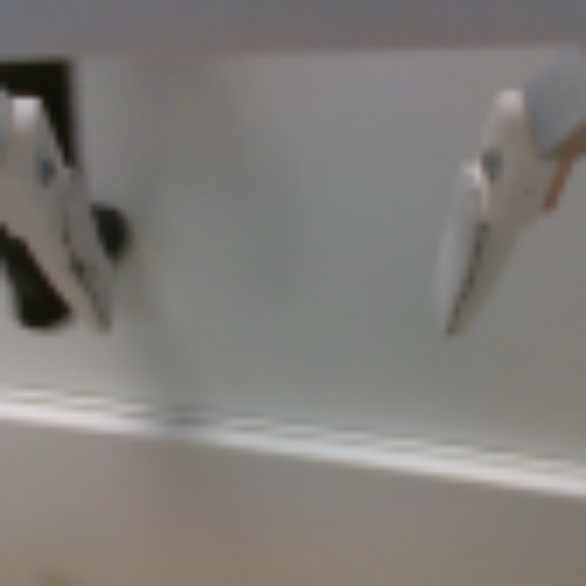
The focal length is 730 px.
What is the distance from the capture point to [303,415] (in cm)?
38.5

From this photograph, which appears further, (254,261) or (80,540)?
(80,540)

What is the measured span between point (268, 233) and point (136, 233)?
0.06 meters

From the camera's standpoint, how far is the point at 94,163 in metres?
0.32

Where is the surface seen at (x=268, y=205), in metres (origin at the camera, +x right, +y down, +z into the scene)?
(-0.014, -0.038, 0.319)

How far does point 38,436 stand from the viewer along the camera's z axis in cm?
39.3

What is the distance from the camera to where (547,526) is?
1.290 ft

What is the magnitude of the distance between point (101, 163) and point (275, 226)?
3.11 inches

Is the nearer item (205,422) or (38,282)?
(38,282)

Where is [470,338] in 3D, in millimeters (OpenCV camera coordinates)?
(82, 21, 353)

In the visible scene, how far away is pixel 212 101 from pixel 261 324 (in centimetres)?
10.8

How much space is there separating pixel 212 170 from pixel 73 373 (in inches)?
5.66

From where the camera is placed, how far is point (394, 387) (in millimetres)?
375

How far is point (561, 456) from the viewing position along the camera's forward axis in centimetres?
38.5

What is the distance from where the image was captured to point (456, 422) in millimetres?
381

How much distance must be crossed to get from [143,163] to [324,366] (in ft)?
0.43

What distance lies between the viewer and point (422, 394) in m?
0.38

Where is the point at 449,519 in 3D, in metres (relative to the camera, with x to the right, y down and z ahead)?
(0.081, 0.122, 0.398)

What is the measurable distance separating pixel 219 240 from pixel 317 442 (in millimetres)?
127

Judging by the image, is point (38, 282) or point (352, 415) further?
point (352, 415)

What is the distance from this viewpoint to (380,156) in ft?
1.01
